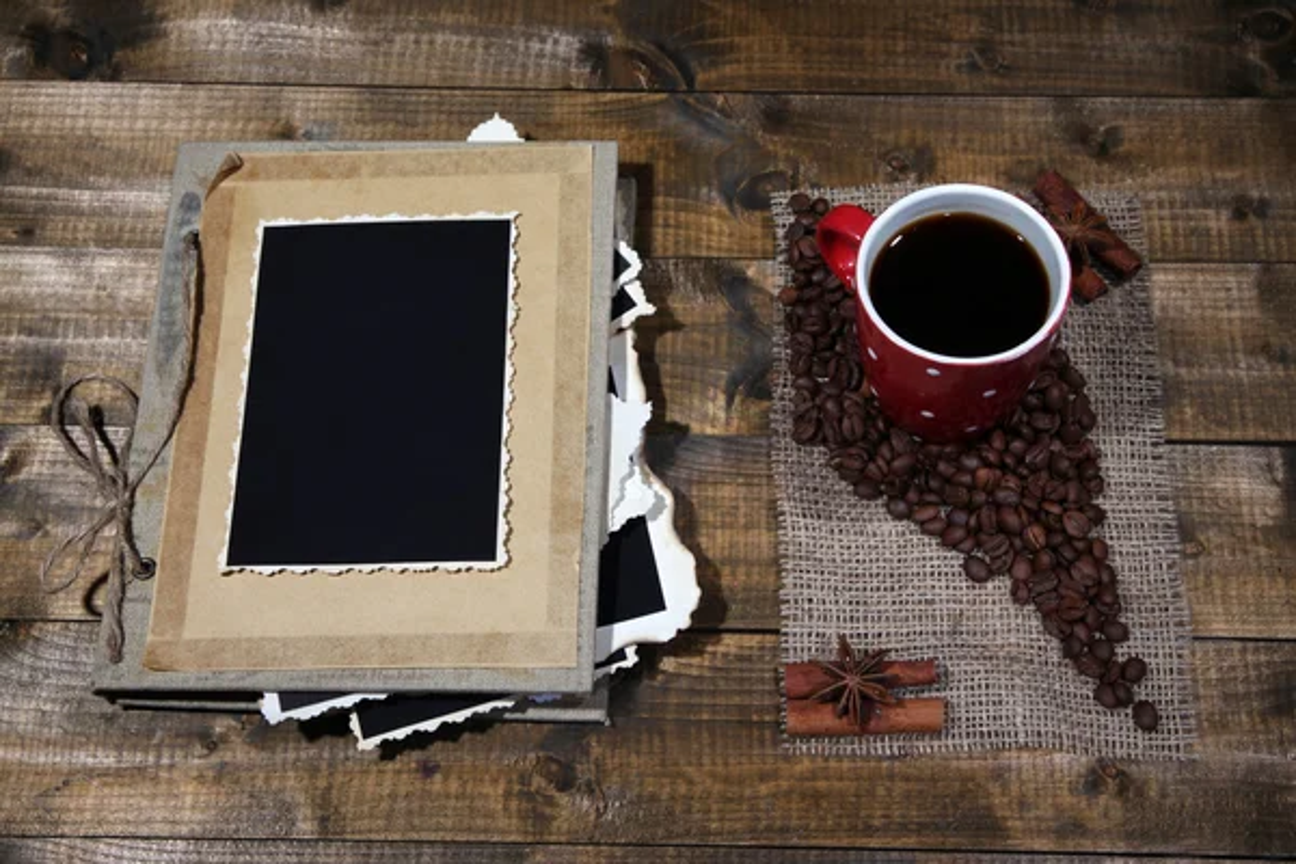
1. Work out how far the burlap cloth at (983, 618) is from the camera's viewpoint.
75.9 centimetres
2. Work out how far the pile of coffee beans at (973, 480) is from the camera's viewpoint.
75.2 centimetres
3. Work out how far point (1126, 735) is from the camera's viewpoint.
74.8 centimetres
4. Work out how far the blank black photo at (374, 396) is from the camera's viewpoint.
73.2 centimetres
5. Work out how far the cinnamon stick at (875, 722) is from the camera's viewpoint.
74.8 centimetres
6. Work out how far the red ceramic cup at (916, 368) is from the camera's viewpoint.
69.0 centimetres
